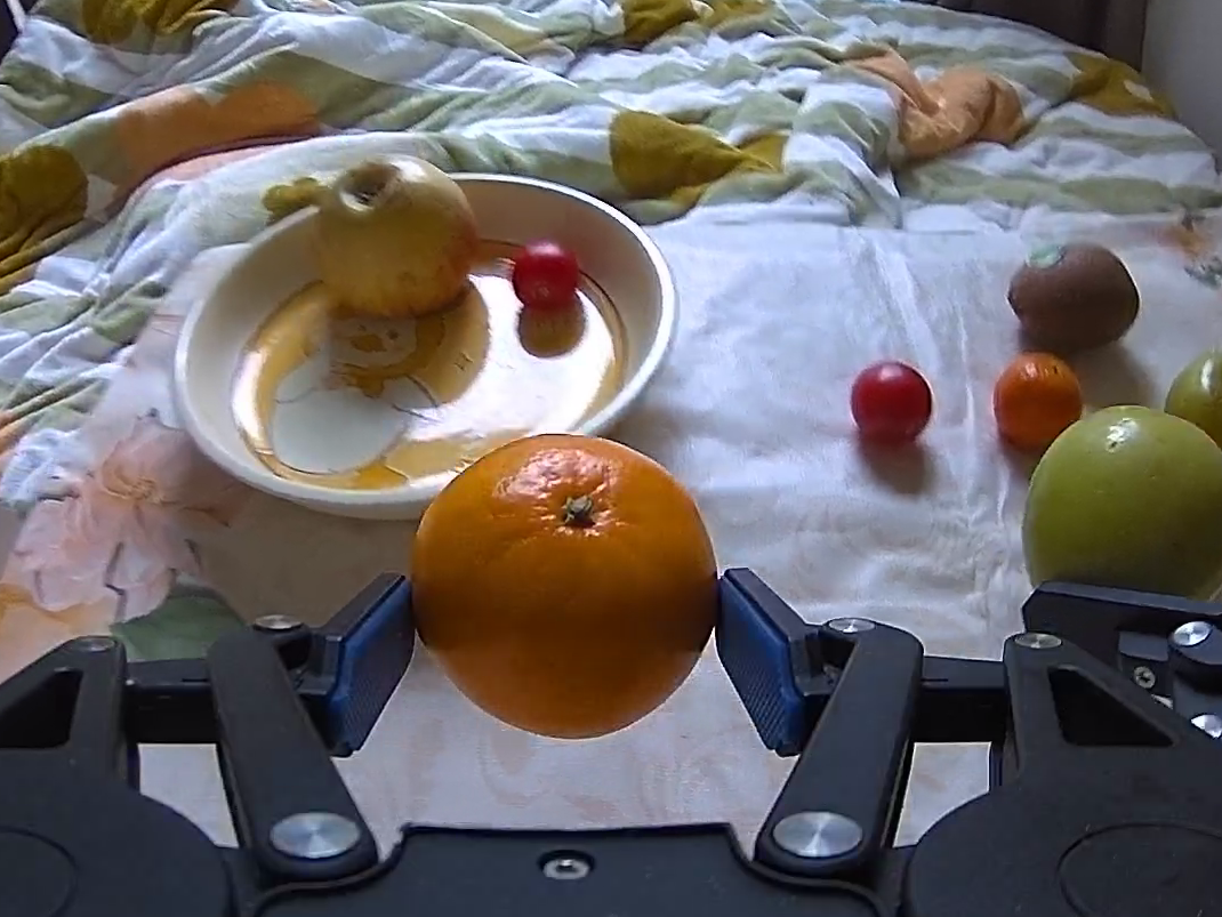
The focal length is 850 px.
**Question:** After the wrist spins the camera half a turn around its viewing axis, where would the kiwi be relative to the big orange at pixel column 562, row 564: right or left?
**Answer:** Left.

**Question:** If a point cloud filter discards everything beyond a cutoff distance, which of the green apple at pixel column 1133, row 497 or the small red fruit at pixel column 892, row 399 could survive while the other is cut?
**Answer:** The green apple.

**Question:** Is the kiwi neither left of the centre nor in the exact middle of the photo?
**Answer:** Yes.

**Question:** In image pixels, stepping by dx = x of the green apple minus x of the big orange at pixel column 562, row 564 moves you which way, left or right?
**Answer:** Right.

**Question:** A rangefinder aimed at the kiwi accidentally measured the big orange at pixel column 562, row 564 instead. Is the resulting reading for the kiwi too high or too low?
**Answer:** Too low.

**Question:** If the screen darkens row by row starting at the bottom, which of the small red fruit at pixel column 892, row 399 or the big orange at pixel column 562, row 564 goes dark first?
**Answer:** The big orange.

